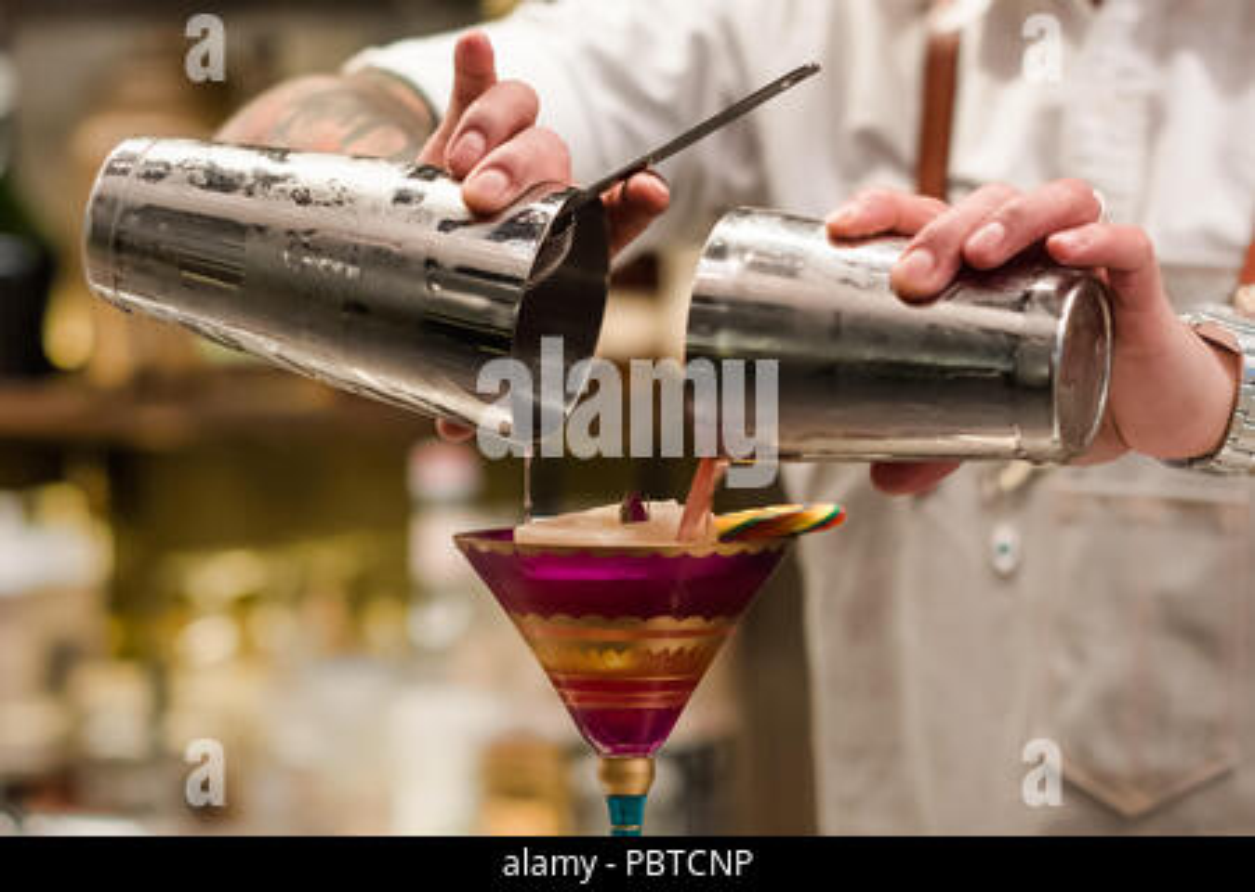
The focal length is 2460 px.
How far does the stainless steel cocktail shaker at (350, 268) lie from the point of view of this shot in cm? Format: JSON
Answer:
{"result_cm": 82.3}
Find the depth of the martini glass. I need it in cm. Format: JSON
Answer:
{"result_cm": 81.5}
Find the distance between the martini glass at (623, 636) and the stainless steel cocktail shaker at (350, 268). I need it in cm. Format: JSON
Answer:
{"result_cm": 15.3}
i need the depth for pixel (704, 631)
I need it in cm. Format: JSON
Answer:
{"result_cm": 82.4}
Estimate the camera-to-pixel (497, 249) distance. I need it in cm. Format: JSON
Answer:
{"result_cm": 80.4}
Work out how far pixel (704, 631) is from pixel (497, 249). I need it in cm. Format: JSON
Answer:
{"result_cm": 14.5}
